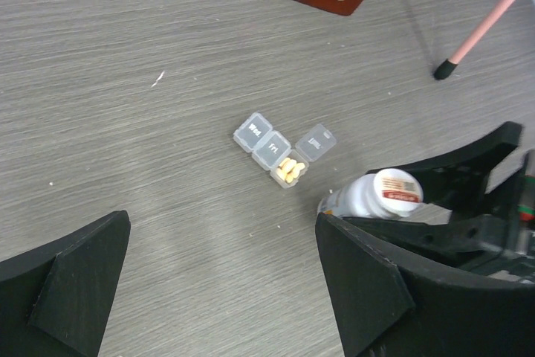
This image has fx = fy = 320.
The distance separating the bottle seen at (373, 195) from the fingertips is 16.0cm.
